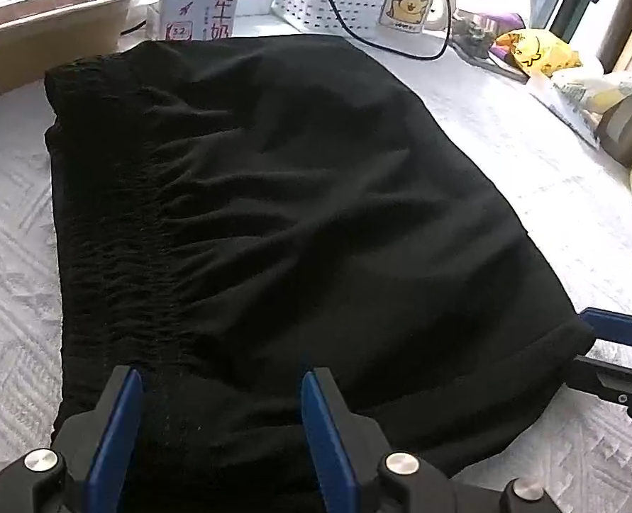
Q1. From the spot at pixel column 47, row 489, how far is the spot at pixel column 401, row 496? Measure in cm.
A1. 6.6 cm.

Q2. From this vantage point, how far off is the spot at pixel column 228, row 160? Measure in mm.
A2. 217 mm.

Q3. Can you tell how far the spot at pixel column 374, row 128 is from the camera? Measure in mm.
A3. 264 mm.

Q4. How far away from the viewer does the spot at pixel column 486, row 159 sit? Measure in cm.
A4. 34.2 cm.

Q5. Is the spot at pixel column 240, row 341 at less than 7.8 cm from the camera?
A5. No.

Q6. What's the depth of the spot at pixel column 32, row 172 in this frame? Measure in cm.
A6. 19.0 cm.

